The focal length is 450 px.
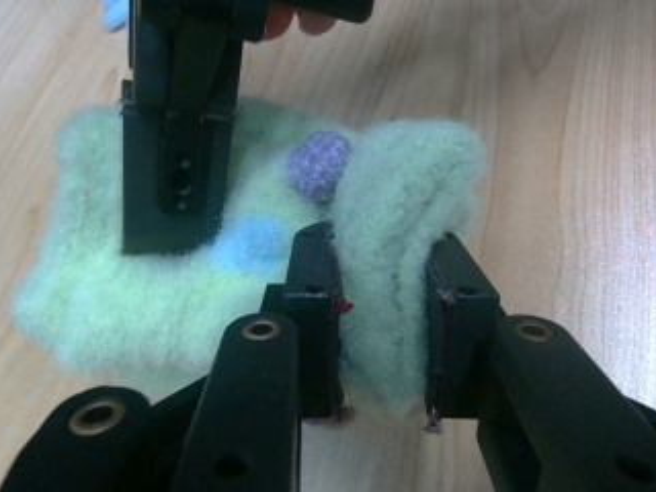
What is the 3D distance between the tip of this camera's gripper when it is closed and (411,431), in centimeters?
4.6

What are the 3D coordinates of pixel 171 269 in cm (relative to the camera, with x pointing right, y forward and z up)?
(-3.5, 9.9, -0.5)

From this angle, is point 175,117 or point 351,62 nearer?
point 175,117

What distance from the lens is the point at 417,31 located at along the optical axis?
0.19 metres

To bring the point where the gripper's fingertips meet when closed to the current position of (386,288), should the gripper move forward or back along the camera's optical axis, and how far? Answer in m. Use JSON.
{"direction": "back", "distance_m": 0.029}

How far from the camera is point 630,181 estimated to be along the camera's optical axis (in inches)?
5.20

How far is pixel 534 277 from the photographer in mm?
129

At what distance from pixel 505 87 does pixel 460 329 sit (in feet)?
0.40

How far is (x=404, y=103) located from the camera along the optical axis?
173mm

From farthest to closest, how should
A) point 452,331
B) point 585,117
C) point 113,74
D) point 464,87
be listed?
point 113,74, point 464,87, point 585,117, point 452,331

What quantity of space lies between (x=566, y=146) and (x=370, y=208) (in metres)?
0.09

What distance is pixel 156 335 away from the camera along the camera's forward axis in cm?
9.3

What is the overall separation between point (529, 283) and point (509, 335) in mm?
66

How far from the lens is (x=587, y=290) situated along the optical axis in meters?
0.12

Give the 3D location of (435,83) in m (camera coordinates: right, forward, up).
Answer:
(0.042, 0.173, 0.063)

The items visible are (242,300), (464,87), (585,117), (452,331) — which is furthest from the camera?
(464,87)

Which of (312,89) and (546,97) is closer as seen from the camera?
(546,97)

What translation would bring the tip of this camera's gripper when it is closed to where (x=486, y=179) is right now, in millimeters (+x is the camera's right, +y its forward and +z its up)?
(43, 34, 30)

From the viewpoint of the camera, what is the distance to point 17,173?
24.2cm

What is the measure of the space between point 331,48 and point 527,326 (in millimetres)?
168

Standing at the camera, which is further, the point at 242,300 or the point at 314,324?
the point at 242,300

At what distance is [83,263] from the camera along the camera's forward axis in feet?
0.32

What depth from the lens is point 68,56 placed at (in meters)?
0.28

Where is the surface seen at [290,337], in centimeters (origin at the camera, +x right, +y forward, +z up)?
(-0.6, 6.7, -1.4)

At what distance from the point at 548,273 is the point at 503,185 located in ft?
0.11

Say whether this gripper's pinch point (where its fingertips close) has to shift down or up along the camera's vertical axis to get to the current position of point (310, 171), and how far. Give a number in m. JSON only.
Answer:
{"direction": "up", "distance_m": 0.024}
